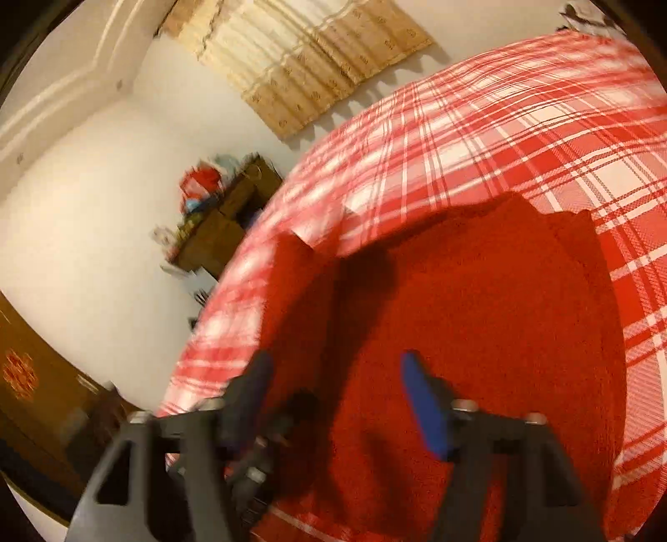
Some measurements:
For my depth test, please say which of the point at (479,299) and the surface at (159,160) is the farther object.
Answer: the surface at (159,160)
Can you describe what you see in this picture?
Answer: A red piece of fabric lies on a bed with a red and white checked cover, with a gripper in front of it and a curtain, white walls and a cluttered wooden piece of furniture behind.
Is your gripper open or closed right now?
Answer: Open
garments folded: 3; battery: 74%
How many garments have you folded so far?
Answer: 3 garments
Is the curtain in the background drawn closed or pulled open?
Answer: The curtain is drawn closed.
